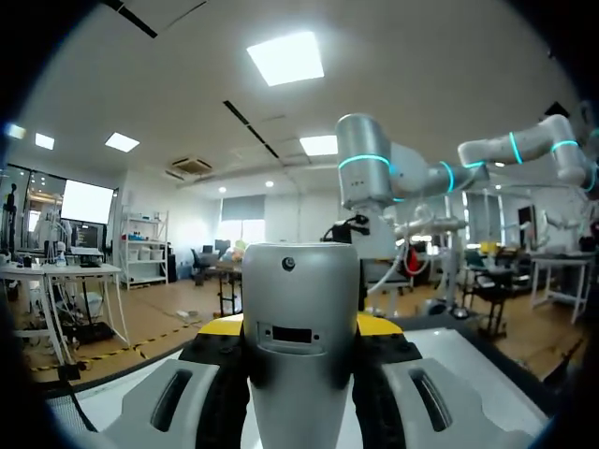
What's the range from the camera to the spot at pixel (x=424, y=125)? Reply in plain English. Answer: Approximately 2.17m.
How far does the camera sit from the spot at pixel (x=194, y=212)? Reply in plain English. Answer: I'd say 5.04m.
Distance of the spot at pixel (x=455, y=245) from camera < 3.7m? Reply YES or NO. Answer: YES.
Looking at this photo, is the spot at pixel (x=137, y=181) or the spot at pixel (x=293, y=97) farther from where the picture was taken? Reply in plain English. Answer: Farther: the spot at pixel (x=137, y=181)
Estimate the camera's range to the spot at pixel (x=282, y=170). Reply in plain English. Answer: Approximately 3.90m.
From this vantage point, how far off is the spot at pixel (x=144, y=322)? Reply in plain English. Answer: 1.65m, roughly.
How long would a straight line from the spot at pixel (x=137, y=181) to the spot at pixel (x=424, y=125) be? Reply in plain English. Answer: approx 5.74m
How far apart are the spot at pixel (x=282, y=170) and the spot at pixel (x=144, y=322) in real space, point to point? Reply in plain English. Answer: Around 3.59m.
